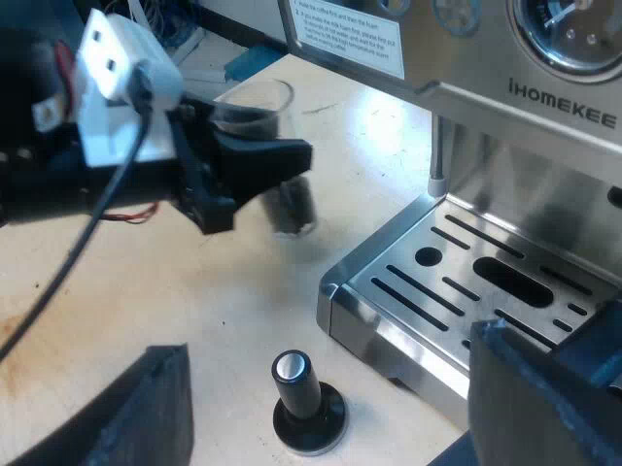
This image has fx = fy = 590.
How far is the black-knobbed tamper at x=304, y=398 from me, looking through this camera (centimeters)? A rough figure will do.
Somewhere near 37 cm.

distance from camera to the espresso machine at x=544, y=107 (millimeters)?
Estimated at 203 mm.

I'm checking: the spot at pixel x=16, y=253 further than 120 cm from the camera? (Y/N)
N

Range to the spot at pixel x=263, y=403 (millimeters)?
About 424 mm.

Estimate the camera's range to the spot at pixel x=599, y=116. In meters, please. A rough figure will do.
0.19 m, roughly.

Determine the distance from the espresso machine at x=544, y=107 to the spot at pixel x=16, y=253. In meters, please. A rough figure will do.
Roughly 0.54 m in a straight line.

